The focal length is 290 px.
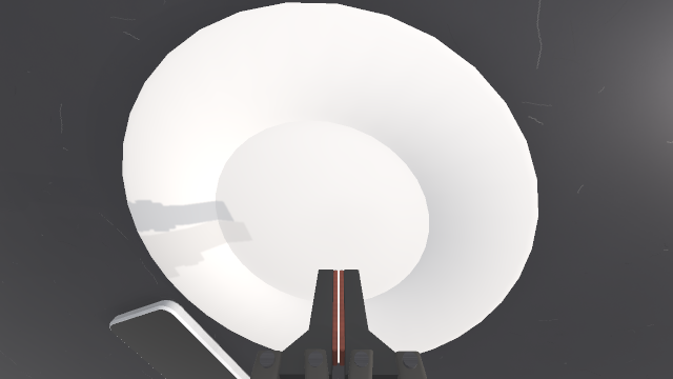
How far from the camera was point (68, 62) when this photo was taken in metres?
0.137

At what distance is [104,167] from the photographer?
16.2 centimetres

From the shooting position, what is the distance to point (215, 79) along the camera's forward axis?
11.8 centimetres

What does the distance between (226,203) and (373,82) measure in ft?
0.327

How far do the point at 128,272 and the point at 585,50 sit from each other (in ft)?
0.909

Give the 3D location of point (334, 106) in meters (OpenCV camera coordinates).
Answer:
(-0.001, -0.035, 0.121)

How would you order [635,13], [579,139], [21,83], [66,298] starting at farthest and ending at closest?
[66,298]
[21,83]
[579,139]
[635,13]

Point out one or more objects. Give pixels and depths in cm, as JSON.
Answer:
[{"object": "phone", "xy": [175, 343], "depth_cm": 22.0}, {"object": "plate", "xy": [329, 175], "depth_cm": 14.0}]

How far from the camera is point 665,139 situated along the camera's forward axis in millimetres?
115

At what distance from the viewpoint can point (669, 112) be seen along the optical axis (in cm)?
11.1

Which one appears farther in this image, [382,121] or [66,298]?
[66,298]

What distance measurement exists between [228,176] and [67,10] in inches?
3.81

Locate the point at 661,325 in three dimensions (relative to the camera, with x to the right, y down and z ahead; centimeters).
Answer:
(17.7, 7.4, 15.7)

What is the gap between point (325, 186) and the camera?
14.3 cm

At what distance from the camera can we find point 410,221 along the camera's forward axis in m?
0.145

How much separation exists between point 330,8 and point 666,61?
0.399 feet

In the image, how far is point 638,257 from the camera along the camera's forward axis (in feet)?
0.461

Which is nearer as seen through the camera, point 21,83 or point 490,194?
point 490,194
